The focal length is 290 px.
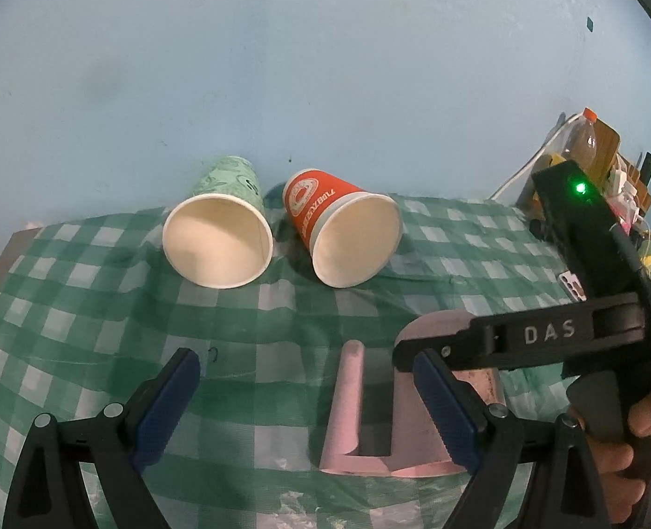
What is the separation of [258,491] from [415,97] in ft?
1.343

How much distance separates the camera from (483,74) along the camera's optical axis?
11.17 inches

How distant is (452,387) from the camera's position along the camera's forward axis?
8.3 cm

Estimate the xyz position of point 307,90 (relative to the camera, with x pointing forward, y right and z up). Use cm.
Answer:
(26.6, -1.6, 18.7)

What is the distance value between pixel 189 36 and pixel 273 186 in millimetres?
208

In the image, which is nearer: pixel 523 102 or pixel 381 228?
pixel 381 228

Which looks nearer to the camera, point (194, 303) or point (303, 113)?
point (194, 303)

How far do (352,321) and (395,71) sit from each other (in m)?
0.279

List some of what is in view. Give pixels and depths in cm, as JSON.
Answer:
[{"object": "pink mug", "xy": [404, 403], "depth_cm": 14.4}, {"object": "red paper cup", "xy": [344, 231], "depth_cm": 27.9}, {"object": "green-and-white checked cloth", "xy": [74, 309], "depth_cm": 17.8}, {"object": "green paper cup", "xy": [220, 235], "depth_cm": 24.1}]

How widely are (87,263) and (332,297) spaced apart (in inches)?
9.84

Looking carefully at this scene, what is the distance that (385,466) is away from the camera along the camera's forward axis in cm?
12.4

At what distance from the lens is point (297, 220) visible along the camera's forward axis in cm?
25.7

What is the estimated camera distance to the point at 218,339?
7.76 inches

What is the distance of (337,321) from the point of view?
0.753 ft

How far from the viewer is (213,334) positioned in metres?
0.199

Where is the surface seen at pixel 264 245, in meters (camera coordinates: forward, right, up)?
(0.221, -0.047, 0.015)

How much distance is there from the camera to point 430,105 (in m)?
0.311

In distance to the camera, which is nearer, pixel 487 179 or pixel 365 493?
pixel 365 493
